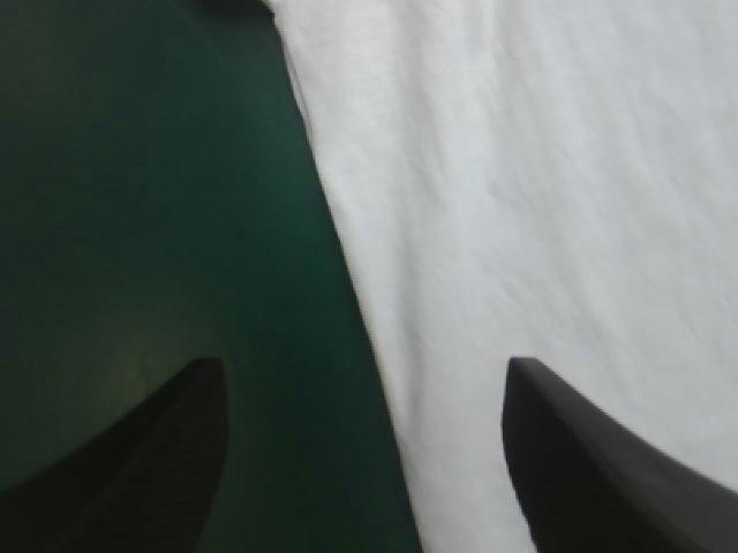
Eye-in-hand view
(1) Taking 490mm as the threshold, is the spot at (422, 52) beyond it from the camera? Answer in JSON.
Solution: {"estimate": false}
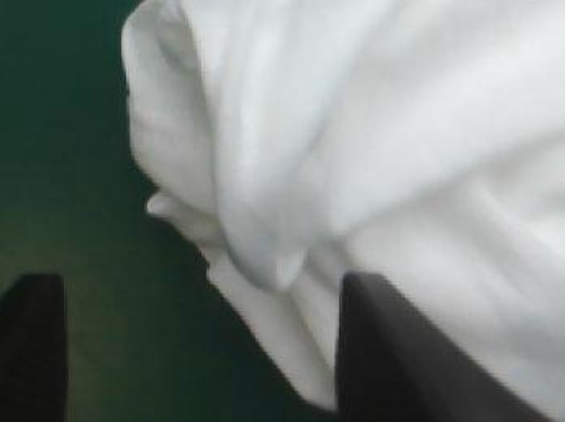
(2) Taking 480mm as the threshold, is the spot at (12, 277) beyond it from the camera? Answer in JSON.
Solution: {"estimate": false}
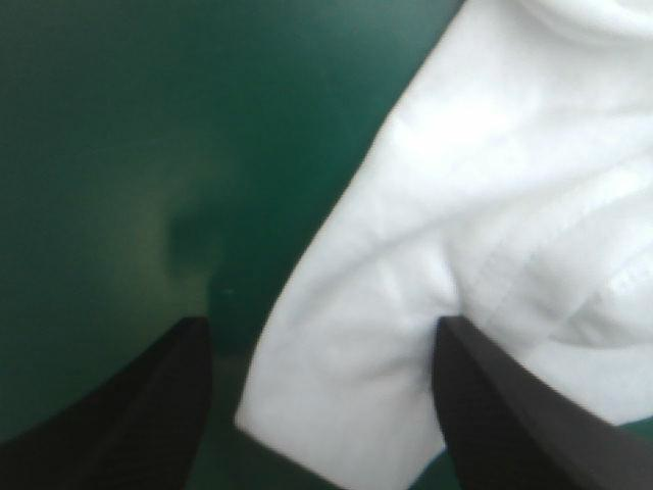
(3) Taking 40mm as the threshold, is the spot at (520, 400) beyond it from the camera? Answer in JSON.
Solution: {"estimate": true}
